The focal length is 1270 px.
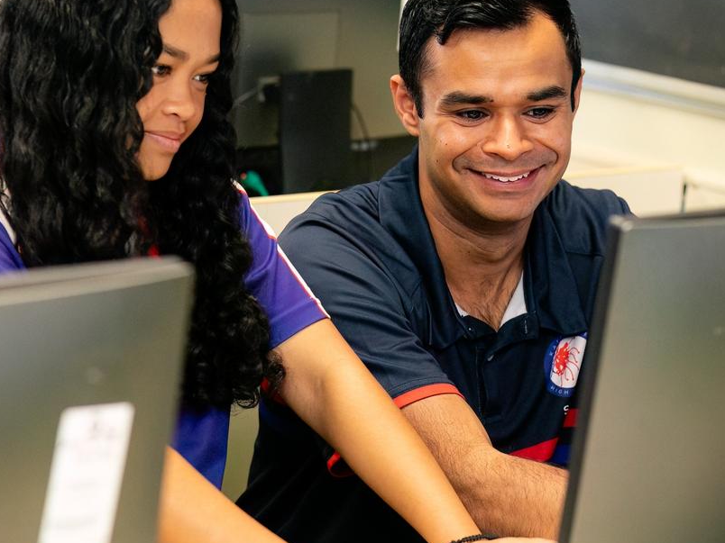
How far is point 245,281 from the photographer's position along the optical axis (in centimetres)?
151

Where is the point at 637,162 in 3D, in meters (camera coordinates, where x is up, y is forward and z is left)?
(0.26, 2.98, -0.65)

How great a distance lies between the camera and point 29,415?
0.76 metres

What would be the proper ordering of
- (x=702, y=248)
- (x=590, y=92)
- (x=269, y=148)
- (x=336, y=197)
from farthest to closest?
1. (x=590, y=92)
2. (x=269, y=148)
3. (x=336, y=197)
4. (x=702, y=248)

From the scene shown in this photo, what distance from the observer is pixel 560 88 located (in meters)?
1.64

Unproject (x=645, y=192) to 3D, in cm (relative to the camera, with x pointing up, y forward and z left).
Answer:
(15, 241, -54)

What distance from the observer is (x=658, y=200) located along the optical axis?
8.00 feet

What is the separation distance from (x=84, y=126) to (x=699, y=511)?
0.69 meters

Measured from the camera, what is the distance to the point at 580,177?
7.46 ft

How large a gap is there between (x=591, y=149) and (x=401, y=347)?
1.67 metres

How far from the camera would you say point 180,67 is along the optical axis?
1.32 m

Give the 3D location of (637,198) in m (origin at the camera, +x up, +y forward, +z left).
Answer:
(0.14, 2.41, -0.52)

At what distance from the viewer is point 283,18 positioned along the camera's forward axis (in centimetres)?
239

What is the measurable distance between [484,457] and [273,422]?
1.02ft

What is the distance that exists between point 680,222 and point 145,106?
2.16 ft

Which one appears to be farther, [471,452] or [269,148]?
[269,148]

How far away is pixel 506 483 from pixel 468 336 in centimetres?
23

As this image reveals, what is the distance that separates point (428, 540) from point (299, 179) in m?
1.27

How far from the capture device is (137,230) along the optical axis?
4.37 feet

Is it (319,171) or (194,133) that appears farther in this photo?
(319,171)

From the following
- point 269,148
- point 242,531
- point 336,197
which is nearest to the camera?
point 242,531

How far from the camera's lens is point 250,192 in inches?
101

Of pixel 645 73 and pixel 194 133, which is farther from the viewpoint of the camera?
pixel 645 73
